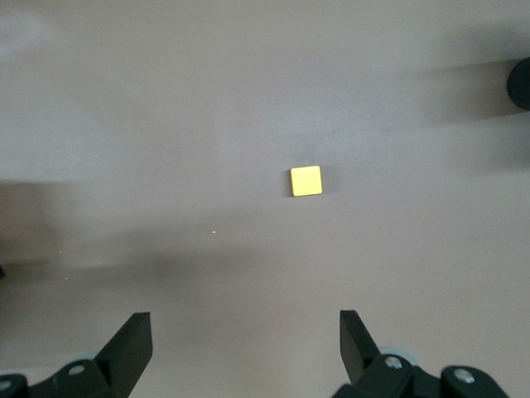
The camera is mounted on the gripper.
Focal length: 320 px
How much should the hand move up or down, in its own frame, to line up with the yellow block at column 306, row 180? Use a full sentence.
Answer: The TCP, moving up or down in the tool frame to center on the yellow block at column 306, row 180, needs to go 4.7 cm up.
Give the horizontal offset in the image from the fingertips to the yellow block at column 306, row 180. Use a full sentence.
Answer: The sideways correction needed to align the end effector with the yellow block at column 306, row 180 is 8.6 cm to the right.
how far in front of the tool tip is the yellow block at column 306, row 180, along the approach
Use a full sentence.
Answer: The forward distance from the fingertips along the tool axis to the yellow block at column 306, row 180 is 41.7 cm.
